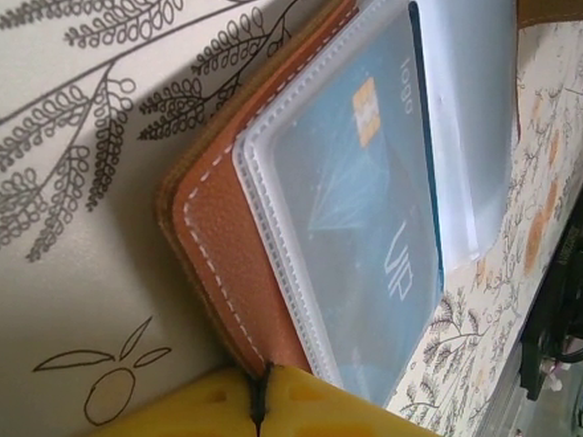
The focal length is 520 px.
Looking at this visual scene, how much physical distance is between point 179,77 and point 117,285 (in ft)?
0.10

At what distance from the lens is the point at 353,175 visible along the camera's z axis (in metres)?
0.10

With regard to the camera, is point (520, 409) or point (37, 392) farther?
point (520, 409)

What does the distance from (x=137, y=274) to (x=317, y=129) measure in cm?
3.6

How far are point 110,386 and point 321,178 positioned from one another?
45 millimetres

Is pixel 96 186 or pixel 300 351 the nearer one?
pixel 96 186

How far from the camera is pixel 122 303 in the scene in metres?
0.07

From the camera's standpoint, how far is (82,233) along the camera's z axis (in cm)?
6.3

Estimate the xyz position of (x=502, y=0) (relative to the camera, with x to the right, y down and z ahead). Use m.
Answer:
(0.058, -0.060, 0.146)

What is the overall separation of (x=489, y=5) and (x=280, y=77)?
89 mm

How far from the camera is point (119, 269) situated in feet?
0.23

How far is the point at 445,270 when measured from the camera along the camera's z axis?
0.15m

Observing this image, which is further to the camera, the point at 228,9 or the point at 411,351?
the point at 411,351

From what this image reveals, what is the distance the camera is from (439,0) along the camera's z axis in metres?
0.11

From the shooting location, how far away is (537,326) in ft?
1.14

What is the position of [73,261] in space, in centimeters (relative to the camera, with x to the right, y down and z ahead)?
(-2.7, 0.5, 6.3)

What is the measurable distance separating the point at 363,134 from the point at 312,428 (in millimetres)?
51

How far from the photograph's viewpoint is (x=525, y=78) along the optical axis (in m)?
0.23

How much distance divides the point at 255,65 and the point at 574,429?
0.85 metres

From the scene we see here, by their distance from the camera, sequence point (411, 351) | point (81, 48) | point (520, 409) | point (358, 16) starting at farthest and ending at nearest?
point (520, 409), point (411, 351), point (358, 16), point (81, 48)

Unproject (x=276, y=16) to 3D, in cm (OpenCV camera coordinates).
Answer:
(-0.3, -3.4, 8.6)

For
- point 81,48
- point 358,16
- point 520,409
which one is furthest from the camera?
point 520,409

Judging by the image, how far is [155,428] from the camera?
0.07m
